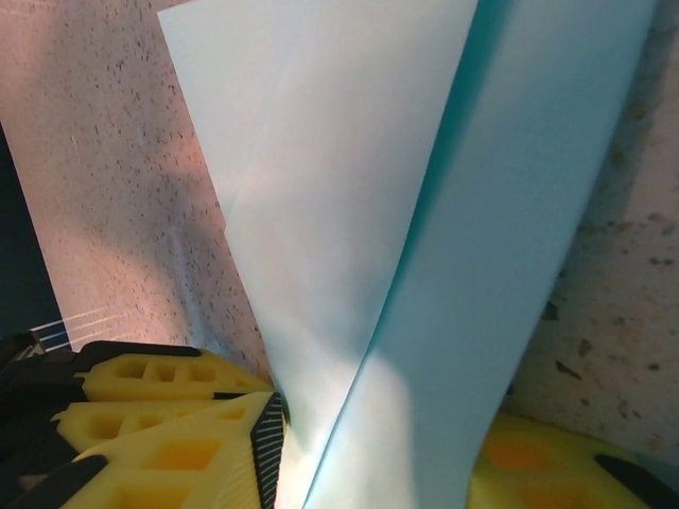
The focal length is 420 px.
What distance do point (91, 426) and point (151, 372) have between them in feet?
0.085

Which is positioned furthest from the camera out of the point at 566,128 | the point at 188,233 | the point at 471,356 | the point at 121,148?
the point at 121,148

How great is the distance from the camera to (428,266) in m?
0.081

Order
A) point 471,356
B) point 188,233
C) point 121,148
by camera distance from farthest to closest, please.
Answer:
point 121,148, point 188,233, point 471,356

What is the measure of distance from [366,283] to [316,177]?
0.091 feet

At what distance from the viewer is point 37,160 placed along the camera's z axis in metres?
0.386

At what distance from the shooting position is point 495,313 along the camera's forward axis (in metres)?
0.073

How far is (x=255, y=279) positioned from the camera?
13.4cm

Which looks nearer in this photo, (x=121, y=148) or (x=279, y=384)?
(x=279, y=384)

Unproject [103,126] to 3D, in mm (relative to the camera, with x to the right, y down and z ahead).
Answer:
(-123, -69, 214)

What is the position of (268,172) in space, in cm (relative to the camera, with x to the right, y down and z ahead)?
(-2.0, -2.3, 11.3)

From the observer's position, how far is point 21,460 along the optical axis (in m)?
0.103

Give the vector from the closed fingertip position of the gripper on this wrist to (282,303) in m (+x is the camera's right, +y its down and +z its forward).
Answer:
(-0.019, -0.021, 0.032)

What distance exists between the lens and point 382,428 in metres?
0.099

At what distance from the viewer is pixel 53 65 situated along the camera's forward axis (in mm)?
254

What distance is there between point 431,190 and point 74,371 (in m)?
0.126

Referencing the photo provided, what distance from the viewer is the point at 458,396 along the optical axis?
81mm

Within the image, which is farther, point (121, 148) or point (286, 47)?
point (121, 148)

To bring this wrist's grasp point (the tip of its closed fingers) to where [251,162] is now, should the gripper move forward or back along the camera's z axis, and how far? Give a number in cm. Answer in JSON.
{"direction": "forward", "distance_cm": 2.5}

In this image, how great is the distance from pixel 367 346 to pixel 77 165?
264mm

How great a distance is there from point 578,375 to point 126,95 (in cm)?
19.4

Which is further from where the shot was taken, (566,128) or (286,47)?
(286,47)

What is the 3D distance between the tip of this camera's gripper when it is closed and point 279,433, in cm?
1.6

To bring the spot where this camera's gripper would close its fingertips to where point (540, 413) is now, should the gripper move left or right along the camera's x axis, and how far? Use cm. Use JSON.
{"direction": "right", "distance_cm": 3.4}

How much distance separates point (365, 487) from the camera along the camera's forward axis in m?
0.110

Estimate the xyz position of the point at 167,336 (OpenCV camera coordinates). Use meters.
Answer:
(-0.095, 0.043, 0.227)

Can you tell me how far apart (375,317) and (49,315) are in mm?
661
